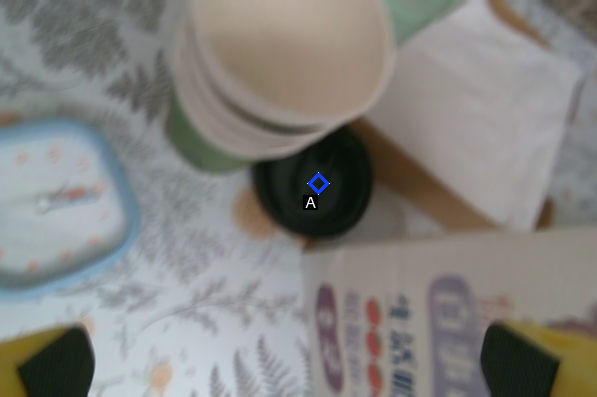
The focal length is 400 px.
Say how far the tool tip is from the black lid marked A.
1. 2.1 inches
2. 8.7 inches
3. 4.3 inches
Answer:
2
